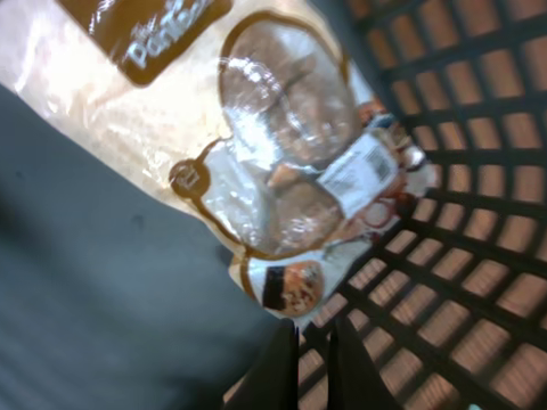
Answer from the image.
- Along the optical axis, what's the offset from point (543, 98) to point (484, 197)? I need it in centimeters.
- 5.2 centimetres.
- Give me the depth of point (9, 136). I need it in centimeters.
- 20.9 centimetres.
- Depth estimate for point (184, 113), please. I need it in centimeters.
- 23.4 centimetres.
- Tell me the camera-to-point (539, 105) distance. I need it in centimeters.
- 17.4 centimetres.
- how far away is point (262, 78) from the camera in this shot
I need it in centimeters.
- 24.3 centimetres.
